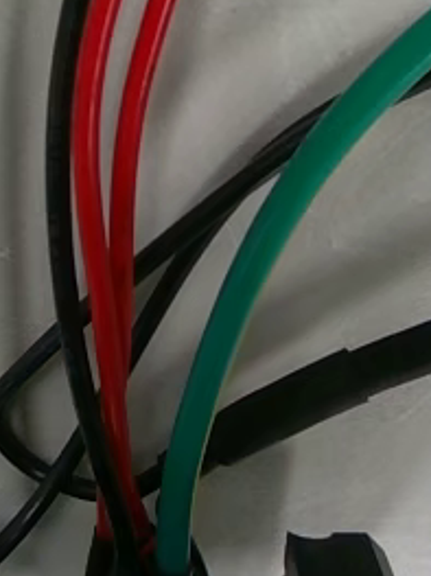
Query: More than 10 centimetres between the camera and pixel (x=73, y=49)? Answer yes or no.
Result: no
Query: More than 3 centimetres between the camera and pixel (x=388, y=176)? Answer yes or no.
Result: yes
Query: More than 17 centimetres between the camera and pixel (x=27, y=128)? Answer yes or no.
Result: no
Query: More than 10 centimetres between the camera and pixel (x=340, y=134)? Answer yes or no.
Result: no
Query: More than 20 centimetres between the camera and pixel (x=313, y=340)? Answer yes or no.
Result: no
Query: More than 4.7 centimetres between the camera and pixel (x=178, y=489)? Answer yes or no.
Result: yes
